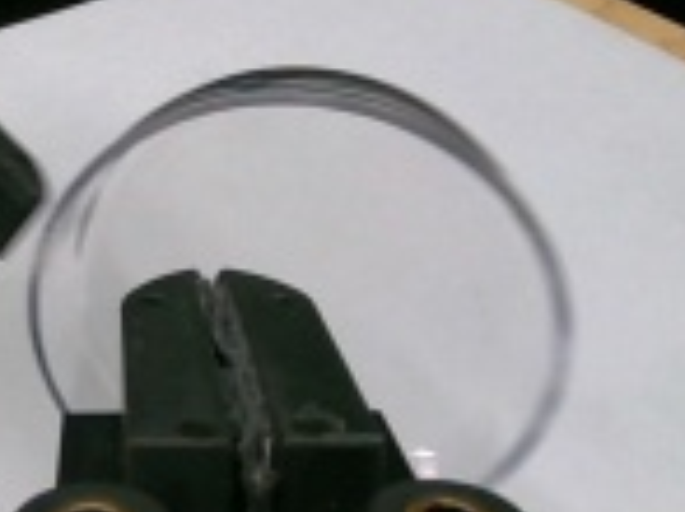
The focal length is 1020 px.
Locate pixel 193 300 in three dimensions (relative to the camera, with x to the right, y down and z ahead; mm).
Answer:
(-17, 5, 112)

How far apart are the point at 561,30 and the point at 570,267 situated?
0.175 metres

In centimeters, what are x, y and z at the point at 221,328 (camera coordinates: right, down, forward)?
(-1.2, 0.7, 10.1)

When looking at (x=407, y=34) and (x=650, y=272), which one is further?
(x=407, y=34)

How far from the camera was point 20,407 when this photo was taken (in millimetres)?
329

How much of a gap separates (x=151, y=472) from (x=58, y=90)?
0.441m

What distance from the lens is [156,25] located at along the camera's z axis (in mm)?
535

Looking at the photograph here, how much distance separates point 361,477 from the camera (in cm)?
7.7

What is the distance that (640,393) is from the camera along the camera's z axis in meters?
0.342

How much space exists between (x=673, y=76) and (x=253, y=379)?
0.436m

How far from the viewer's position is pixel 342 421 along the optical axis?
0.079 m

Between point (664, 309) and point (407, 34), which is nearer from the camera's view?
point (664, 309)

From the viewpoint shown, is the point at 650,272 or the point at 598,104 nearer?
the point at 650,272

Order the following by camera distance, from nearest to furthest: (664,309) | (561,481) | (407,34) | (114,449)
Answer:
(114,449), (561,481), (664,309), (407,34)

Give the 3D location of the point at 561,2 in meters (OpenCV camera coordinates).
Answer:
(0.105, -0.127, 0.545)

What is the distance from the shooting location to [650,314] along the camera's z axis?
0.371 m

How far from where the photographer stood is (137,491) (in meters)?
0.072

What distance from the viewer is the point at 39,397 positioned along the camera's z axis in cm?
33.3

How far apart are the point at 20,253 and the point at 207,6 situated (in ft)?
0.701

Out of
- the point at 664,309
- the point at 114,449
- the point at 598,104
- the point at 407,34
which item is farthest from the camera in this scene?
the point at 407,34

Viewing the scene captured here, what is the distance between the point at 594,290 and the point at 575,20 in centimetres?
19.8

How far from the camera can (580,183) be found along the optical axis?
0.428 meters
